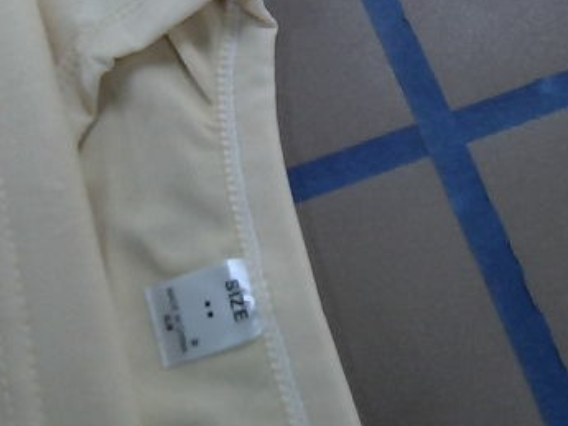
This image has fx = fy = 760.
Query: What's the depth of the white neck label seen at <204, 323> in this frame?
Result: 182 mm
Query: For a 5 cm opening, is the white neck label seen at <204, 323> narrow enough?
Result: yes
